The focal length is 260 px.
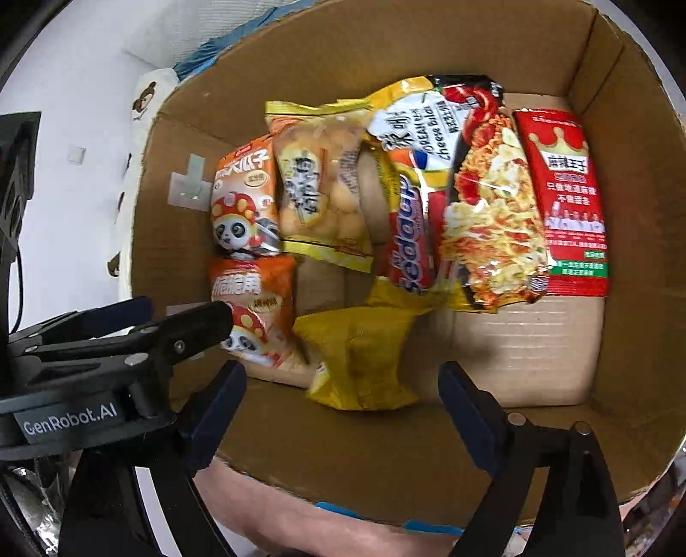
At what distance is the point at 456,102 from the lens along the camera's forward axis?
13.8cm

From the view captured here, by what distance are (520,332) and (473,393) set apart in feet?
0.369

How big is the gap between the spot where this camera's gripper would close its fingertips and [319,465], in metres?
0.068

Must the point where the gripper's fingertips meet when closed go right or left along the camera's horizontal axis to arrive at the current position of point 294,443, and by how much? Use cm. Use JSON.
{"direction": "left", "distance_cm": 3.1}

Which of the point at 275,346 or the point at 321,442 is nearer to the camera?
the point at 321,442

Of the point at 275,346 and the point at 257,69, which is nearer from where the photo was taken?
the point at 257,69

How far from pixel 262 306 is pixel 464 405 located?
0.161 meters

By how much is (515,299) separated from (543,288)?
0.84 inches

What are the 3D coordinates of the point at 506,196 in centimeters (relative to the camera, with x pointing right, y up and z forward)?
(9.6, 5.4, 12.6)

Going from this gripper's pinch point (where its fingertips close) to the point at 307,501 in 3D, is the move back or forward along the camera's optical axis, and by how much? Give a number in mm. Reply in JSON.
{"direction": "back", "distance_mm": 27}

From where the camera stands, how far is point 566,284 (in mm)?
135

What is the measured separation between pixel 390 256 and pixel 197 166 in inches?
7.53

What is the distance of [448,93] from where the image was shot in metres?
0.140

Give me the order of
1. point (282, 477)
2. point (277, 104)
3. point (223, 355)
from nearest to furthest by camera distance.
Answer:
point (282, 477)
point (277, 104)
point (223, 355)

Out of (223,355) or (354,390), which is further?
(223,355)

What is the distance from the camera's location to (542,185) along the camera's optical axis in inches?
5.41

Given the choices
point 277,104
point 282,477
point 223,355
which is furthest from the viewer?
point 223,355

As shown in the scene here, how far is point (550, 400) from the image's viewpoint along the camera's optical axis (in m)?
0.143

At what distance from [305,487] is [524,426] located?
111mm

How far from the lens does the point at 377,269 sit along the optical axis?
0.199m

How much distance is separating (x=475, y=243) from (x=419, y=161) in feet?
0.196

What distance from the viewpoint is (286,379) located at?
24.0cm

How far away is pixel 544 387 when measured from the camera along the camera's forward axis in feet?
0.484

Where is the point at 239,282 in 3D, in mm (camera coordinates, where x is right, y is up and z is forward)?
(-83, 5, 206)

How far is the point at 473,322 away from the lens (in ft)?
0.568

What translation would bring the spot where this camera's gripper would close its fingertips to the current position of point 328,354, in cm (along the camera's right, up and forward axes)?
(-0.9, -0.8, 4.7)

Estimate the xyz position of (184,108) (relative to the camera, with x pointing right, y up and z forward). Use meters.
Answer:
(-0.132, 0.153, 0.157)
